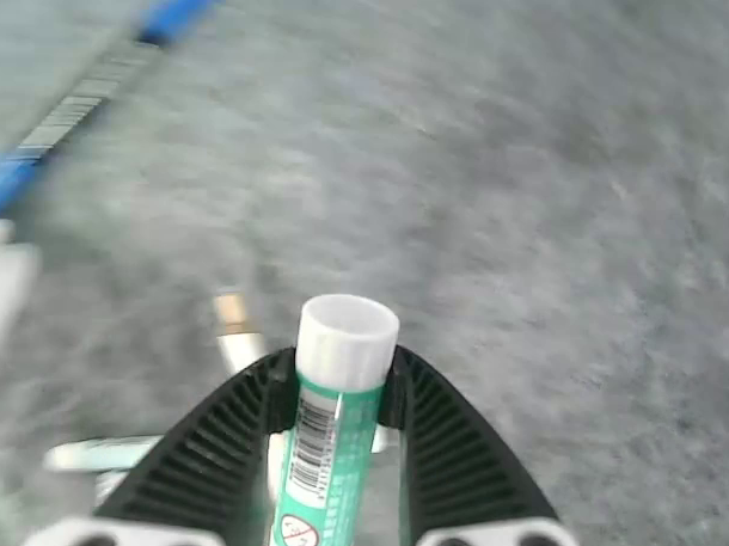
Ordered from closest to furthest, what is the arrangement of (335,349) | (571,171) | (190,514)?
1. (190,514)
2. (335,349)
3. (571,171)

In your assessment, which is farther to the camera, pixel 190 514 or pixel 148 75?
pixel 148 75

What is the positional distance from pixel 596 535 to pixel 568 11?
17.5 cm

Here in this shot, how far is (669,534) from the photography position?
182 mm

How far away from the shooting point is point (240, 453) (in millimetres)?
95

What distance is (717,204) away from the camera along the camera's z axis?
168mm

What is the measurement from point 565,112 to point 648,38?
3.2 centimetres

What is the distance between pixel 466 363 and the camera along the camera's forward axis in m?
0.190

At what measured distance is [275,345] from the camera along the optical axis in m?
0.203

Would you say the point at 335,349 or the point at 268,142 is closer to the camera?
the point at 335,349

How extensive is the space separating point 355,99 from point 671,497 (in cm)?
17.2

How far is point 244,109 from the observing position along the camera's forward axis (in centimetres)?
19.4

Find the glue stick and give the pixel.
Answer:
(336, 409)

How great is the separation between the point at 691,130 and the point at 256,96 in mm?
143

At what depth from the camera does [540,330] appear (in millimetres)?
184

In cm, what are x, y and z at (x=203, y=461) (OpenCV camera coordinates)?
(-2.7, 3.2, 9.2)

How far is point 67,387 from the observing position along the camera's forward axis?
0.737ft

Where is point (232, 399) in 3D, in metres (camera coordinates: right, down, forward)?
(-0.026, 0.025, 0.108)
